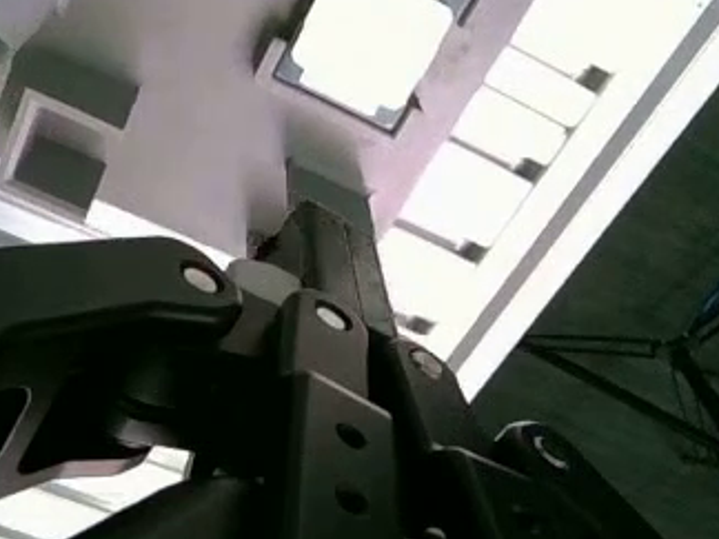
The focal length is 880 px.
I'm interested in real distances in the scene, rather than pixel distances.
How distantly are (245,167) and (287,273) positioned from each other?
0.616 ft

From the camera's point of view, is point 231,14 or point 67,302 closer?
point 67,302

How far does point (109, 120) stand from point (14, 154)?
34mm

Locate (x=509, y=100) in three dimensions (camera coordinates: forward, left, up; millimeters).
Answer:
(332, -54, 61)

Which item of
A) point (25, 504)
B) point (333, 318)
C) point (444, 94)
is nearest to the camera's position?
point (333, 318)

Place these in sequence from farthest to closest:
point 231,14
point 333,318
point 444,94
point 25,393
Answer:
point 444,94 > point 231,14 > point 333,318 > point 25,393

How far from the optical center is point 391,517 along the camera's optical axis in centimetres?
8.8

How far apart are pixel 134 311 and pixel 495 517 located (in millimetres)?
47

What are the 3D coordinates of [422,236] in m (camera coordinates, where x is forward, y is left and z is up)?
(0.359, -0.025, 0.013)

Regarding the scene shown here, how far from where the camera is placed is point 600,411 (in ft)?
4.833

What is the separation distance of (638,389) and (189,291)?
4.459 ft

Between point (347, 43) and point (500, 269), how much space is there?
0.122 m

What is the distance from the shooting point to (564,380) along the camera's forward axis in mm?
1434

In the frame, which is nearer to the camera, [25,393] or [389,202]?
[25,393]

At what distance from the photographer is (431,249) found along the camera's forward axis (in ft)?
1.186

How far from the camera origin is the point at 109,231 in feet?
1.128

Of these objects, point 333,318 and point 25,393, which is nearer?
point 25,393

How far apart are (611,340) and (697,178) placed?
0.848 feet

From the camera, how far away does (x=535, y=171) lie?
349 millimetres

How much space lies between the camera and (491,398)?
1.437 meters

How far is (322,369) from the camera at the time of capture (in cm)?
11.0

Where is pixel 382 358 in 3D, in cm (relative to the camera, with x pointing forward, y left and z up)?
(13.2, -0.3, -1.3)

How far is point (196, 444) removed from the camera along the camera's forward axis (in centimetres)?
11.5
